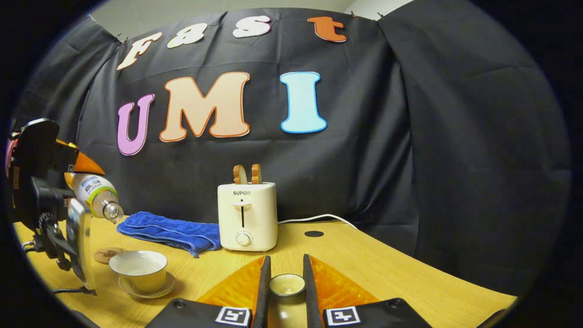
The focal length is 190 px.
Comparing how far the wooden table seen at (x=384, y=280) and the teacup lid are from the camera, the farther is the wooden table.
Side to side, the width of the white toaster is about 137 mm.
